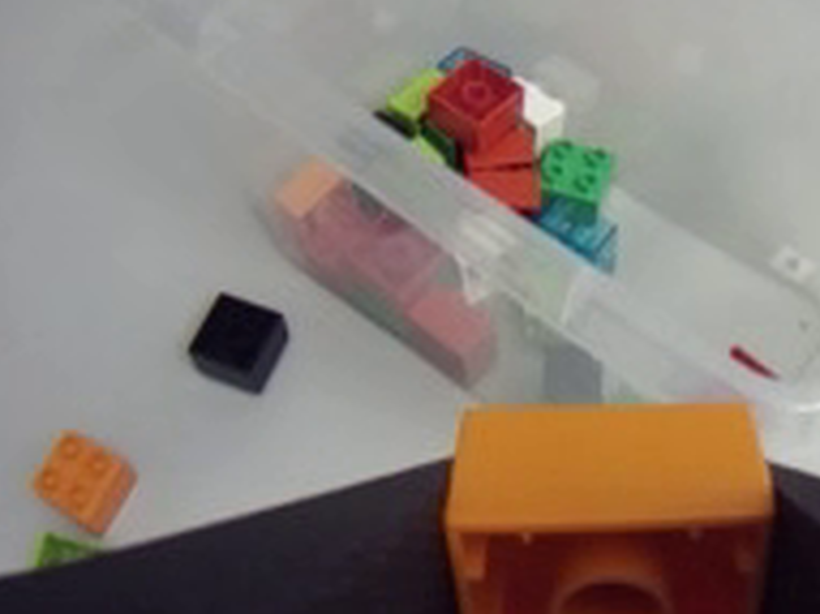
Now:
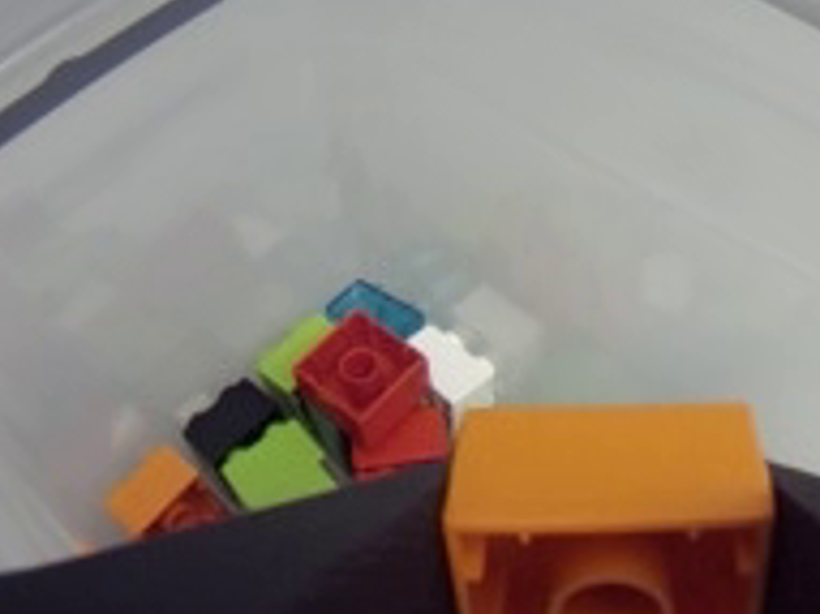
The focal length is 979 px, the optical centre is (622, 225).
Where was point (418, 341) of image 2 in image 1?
[516, 81]
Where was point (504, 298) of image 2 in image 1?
[572, 62]
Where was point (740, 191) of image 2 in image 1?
out of view
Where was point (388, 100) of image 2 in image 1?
out of view
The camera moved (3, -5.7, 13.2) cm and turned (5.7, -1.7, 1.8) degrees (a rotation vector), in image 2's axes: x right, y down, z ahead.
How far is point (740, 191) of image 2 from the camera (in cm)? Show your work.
In image 1: out of view, so can't triangulate
Estimated depth: about 23.0 cm
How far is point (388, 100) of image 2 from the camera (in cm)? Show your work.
In image 1: out of view, so can't triangulate
Estimated depth: about 29.3 cm
